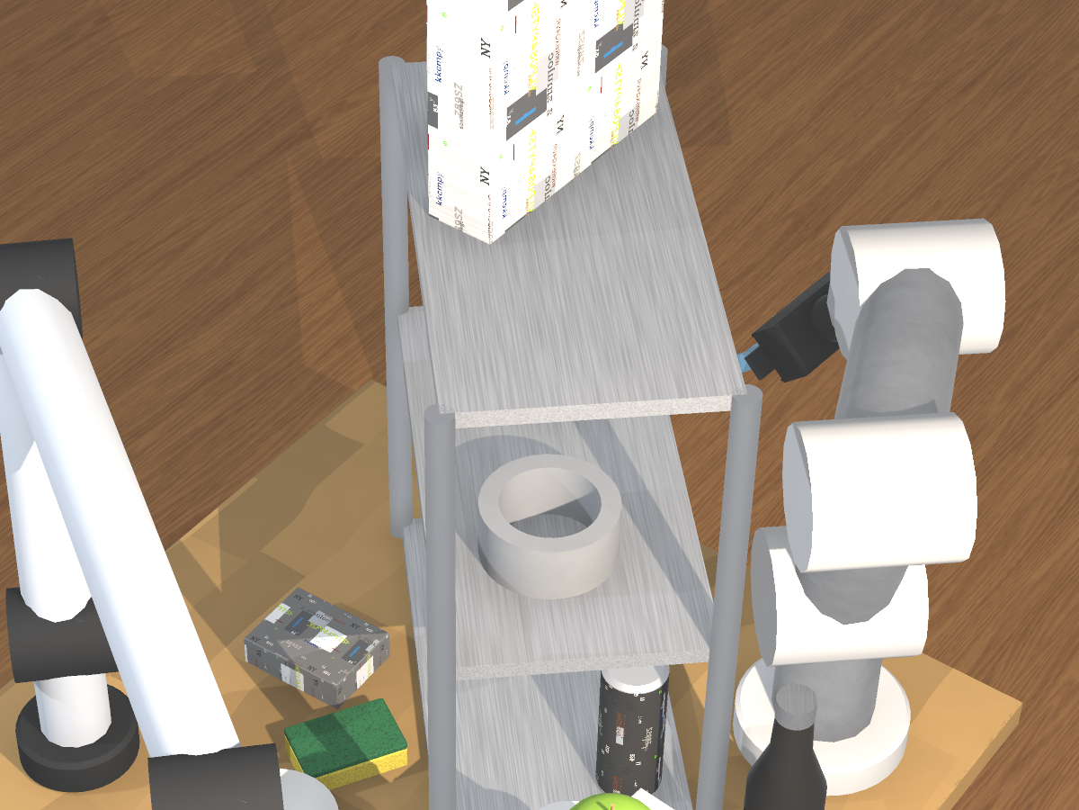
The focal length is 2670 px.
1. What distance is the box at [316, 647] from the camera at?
The box at [316, 647] sits about 7.3 feet away.
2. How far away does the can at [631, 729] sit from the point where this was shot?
Looks like 6.8 feet.
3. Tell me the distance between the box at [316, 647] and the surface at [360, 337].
That's roughly 4.5 feet.
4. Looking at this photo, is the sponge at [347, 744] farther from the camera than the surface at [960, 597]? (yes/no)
no
